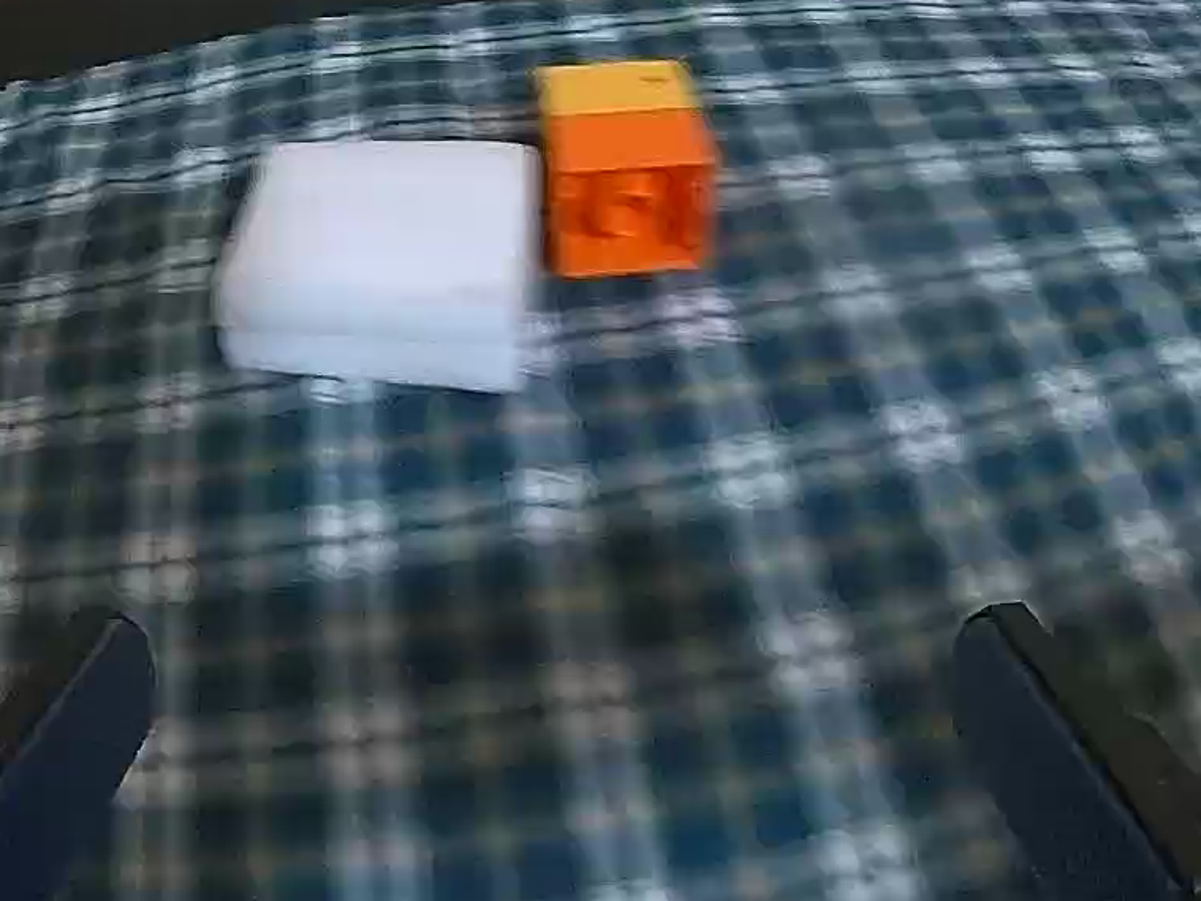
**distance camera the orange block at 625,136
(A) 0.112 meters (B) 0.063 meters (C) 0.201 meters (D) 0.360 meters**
C

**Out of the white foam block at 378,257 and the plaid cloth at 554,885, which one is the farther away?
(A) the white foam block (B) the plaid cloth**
A

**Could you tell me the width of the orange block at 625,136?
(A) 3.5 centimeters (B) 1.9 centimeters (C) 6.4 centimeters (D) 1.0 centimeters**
A

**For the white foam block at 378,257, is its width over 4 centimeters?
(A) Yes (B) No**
A

